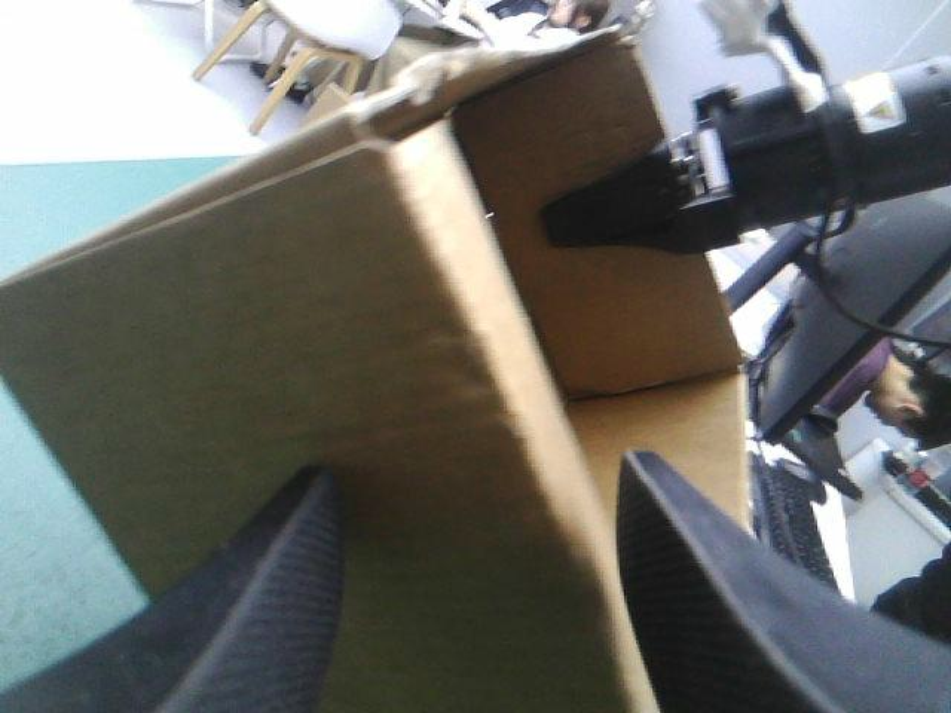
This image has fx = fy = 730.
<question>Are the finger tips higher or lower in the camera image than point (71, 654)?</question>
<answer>higher</answer>
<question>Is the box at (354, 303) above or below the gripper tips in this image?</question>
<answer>above</answer>
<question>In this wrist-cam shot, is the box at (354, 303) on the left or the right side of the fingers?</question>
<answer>left</answer>
